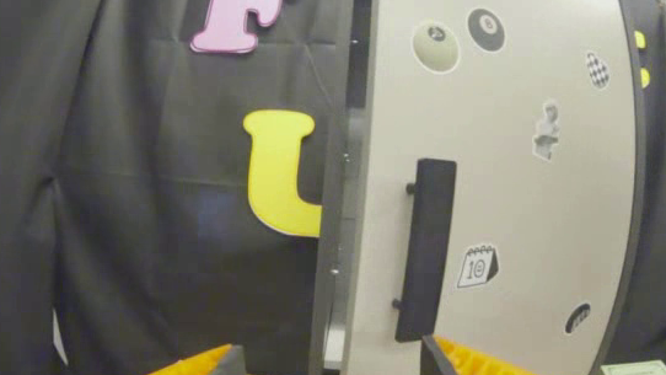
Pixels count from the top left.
Which is the far one, the spot at pixel 337,138 or the spot at pixel 237,287?

spot at pixel 237,287

what depth is the spot at pixel 79,162 at
Report lengths in cm. Just the number.

42.1

What's the distance to the spot at pixel 637,21 from the camera position, in cm? Just the number.

38.6

camera to the spot at pixel 238,338 distance pls
Report lengths in cm. Just the number.

42.3

What's the camera depth reading for the spot at pixel 214,296, in cm? Just the number.

42.1

What's the spatial distance between the spot at pixel 237,287 and the spot at pixel 214,296, in cm? Just the number.

3.3

What depth does the camera see the spot at pixel 133,32 at, in cm? Just the number.

42.9

what's the real distance the spot at pixel 133,32 to the spot at pixel 337,138
Report lengths in cm. Just the number.

40.3

